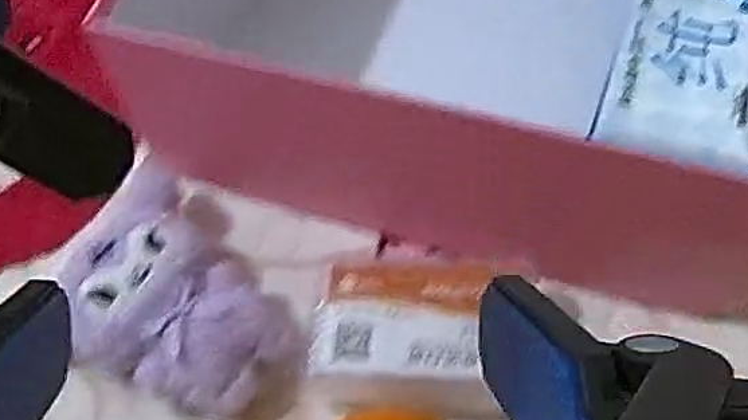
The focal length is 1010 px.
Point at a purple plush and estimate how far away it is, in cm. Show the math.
Location: (167, 310)
Endpoints: (107, 371), (225, 253)
Size in pixels = sqrt((225 - 107)^2 + (371 - 253)^2) = 167 px
Real size ≈ 6.9 cm
Depth = focal length * real size / size in pixels = 1010 * 6.9 / 167 = 41.7 cm
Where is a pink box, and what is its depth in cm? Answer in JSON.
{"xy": [368, 14], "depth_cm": 51.8}
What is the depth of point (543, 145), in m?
0.338
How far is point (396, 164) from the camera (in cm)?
38.6
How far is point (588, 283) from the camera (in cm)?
39.9
